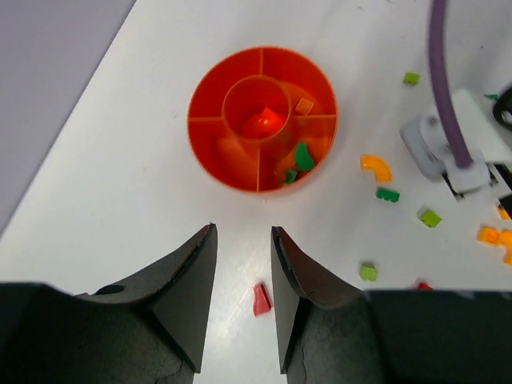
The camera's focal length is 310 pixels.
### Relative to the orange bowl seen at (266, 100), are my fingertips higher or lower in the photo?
The fingertips are lower in the photo.

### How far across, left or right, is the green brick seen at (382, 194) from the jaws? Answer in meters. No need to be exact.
From here, 0.15 m right.

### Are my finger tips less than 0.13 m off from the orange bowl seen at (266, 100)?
No.

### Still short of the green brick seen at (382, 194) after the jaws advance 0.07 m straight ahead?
Yes.

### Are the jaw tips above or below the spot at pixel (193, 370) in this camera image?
The jaw tips appear above the spot at pixel (193, 370) in the camera image.

